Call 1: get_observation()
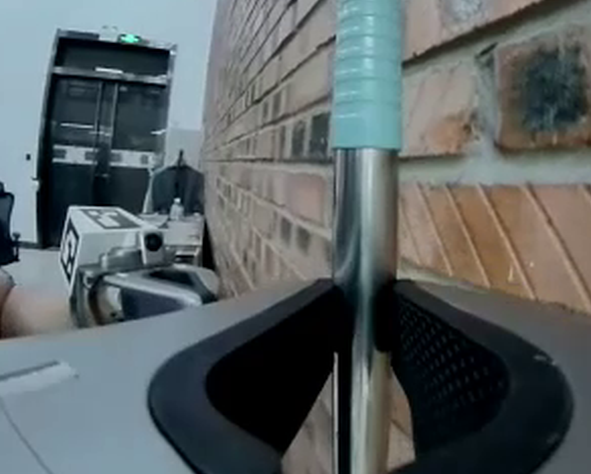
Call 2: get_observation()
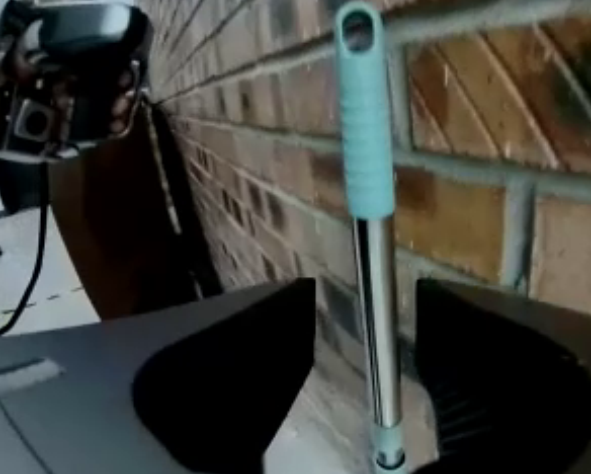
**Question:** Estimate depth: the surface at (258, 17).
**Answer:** 0.220 m

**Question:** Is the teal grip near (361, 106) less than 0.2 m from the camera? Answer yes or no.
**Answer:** yes

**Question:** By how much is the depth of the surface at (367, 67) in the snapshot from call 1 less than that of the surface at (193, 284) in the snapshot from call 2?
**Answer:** 1.370 m

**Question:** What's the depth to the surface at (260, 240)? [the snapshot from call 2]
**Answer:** 0.450 m

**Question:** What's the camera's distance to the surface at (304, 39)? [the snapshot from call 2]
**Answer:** 0.174 m

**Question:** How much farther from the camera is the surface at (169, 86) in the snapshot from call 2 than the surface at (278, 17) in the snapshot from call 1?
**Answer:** 0.531 m

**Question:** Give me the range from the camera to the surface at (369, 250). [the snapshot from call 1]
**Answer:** 0.105 m

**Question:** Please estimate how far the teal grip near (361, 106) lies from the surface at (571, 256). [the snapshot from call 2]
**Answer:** 0.093 m

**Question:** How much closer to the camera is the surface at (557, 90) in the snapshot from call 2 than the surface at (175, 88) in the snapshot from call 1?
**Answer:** 4.084 m

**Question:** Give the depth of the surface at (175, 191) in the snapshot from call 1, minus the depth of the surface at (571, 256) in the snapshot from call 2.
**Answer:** 2.273 m

